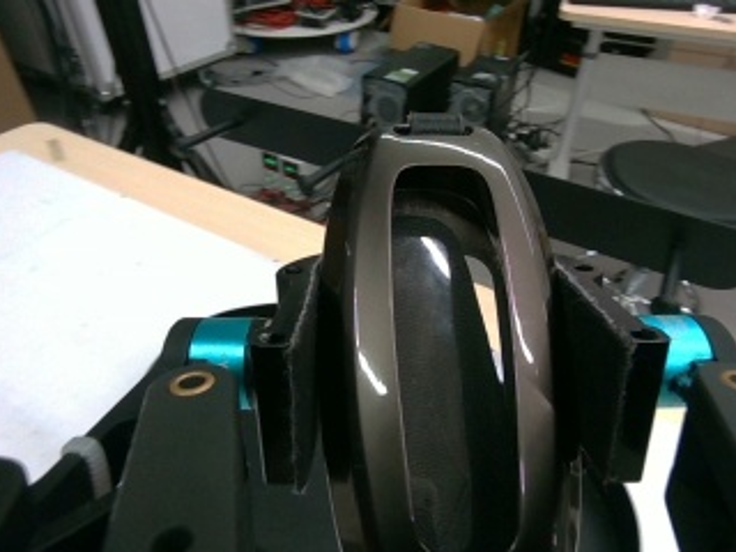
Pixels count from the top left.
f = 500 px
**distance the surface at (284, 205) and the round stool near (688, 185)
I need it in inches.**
They're about 44.6 inches apart.

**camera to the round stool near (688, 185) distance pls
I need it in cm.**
Approximately 90.7 centimeters.

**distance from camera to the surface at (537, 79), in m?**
That's 2.526 meters.

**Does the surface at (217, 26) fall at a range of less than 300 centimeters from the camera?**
yes

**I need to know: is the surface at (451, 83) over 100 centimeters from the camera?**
yes

